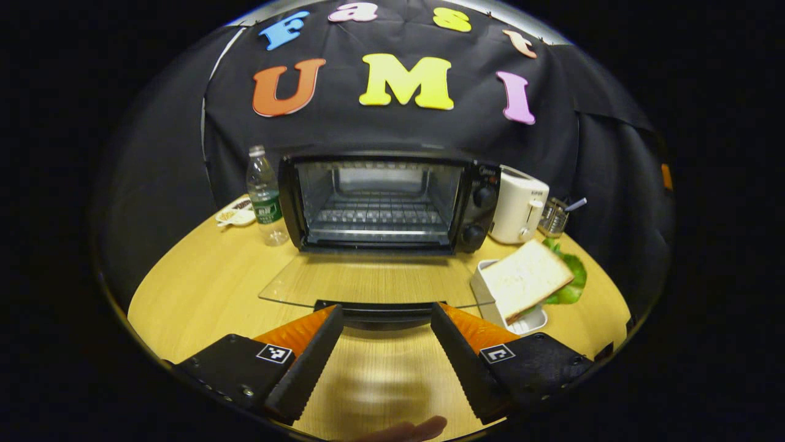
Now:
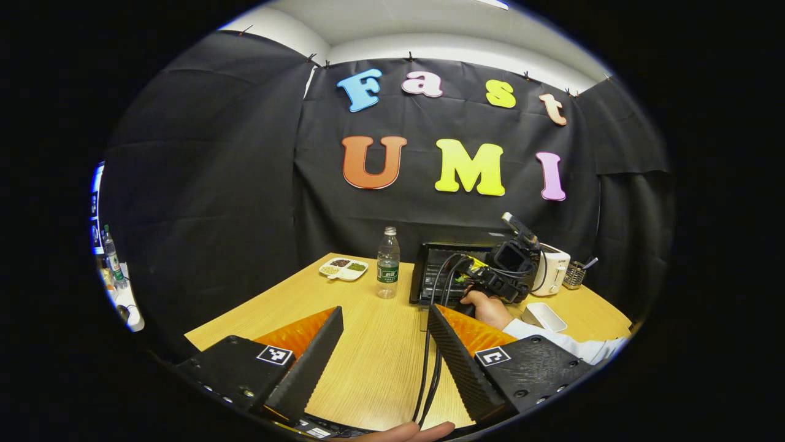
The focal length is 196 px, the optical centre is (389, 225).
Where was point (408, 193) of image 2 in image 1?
[326, 111]
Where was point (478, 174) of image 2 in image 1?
[417, 85]
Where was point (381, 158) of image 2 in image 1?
[295, 81]
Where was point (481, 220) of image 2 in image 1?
[422, 136]
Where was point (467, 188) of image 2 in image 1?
[402, 100]
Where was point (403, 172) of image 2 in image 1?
[320, 91]
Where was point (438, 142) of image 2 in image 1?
[365, 57]
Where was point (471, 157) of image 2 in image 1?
[408, 69]
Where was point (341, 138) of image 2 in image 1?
[253, 74]
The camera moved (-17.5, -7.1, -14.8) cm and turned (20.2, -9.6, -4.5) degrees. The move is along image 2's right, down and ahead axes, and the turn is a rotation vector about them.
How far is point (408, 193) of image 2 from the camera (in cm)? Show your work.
Match in image 1: (326, 111)
Lens distortion: too large to triangulate
Depth ≈ 84.8 cm
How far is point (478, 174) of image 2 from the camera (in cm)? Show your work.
Match in image 1: (417, 85)
Lens distortion: too large to triangulate
Depth ≈ 80.7 cm
